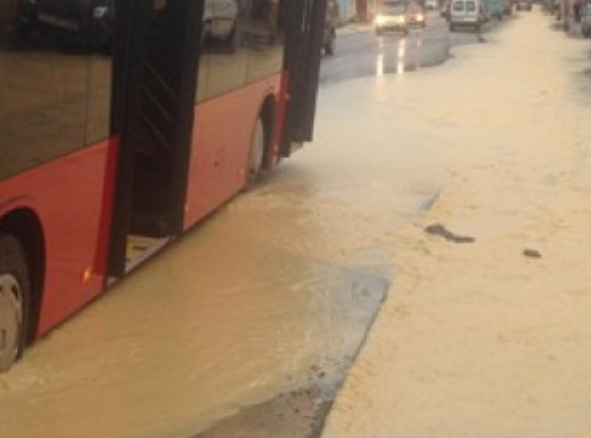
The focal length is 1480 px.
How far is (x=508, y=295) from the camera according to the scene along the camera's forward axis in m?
9.28

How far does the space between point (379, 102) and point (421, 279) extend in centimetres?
1471

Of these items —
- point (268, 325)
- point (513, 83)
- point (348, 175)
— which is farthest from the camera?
point (513, 83)

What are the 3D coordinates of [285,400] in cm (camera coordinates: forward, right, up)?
(704, -5, -86)

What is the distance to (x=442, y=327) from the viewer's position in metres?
8.46

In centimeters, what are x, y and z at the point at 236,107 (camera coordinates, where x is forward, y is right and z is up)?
(1225, -49, 92)

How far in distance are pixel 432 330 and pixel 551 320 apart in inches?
29.6

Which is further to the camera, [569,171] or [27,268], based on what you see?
[569,171]

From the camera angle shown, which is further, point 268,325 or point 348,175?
point 348,175

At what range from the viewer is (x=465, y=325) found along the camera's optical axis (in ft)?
27.8

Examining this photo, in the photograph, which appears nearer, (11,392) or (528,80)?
(11,392)

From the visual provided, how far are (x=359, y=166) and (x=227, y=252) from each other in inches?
204

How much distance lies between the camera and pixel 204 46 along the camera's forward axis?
10.5 m

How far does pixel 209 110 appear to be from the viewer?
11.1 m

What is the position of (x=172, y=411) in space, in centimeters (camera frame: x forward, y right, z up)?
(682, -56, -88)

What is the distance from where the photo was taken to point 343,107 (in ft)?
76.4

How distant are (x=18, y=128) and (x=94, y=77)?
1134 millimetres

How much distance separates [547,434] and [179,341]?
238 cm

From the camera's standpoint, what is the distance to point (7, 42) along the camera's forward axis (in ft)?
21.2

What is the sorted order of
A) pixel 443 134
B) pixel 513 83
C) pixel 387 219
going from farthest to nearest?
pixel 513 83, pixel 443 134, pixel 387 219

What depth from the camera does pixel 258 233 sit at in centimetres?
1154

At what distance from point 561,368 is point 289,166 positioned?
8199 millimetres

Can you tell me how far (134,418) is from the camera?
6697mm
